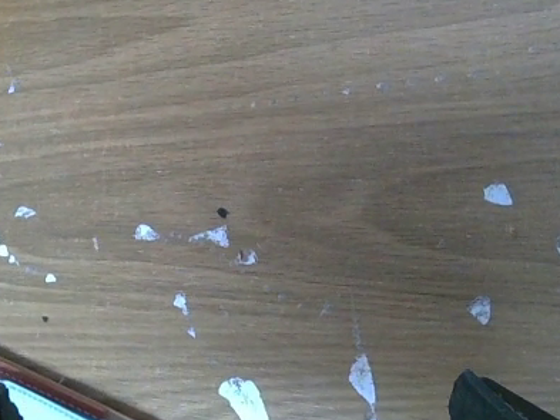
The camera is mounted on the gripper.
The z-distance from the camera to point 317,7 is 17.6 cm.
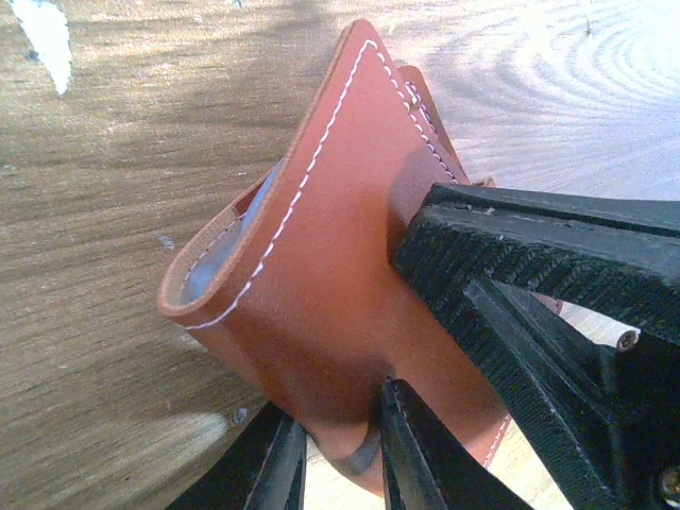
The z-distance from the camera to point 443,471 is 5.7 cm.
